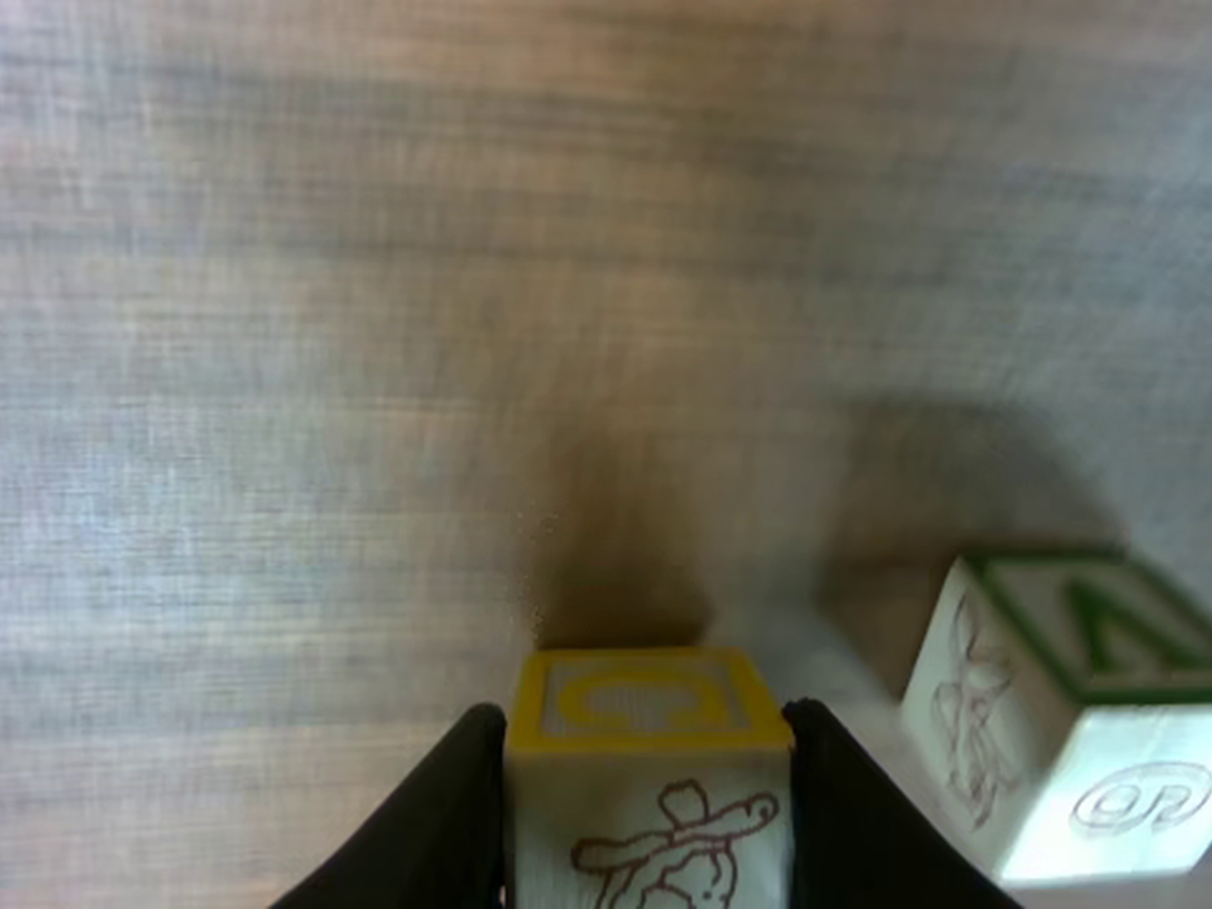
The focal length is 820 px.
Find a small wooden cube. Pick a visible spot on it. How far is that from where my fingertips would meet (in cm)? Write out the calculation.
Where the fingertips would meet: pixel (640, 746), depth ≈ 9.5 cm
Small wooden cube: pixel (650, 743), depth ≈ 8.1 cm
Ahead = object depth - fingertip depth = 8.1 - 9.5 = -1.4 cm
Right of the fingertips ≈ 0.1 cm
Down from the fingertips ≈ -0.5 cm
Total distance = √(ahead² + right² + down²) = √((-1.4)² + 0.1² + (-0.5)²) = 1.5 cm
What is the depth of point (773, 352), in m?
0.094
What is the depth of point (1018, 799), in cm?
9.8
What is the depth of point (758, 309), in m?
0.091
